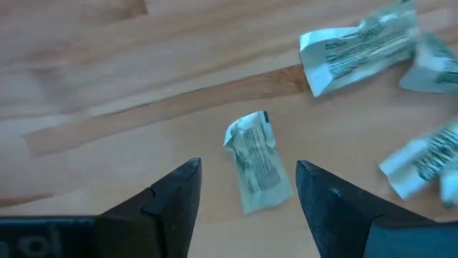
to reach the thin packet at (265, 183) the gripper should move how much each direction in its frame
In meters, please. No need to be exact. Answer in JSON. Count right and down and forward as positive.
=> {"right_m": 0.01, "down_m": 0.03, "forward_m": 0.03}
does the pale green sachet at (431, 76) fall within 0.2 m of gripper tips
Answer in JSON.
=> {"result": true}
